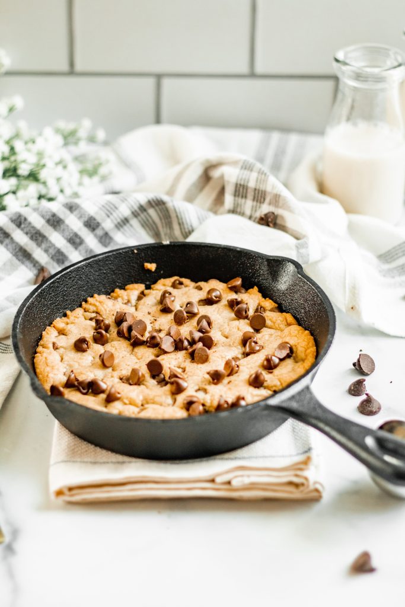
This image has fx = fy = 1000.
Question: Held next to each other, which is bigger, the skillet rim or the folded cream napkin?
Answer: The skillet rim.

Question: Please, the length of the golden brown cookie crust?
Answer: ~18.9 centimeters.

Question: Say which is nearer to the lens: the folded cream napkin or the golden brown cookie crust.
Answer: The folded cream napkin.

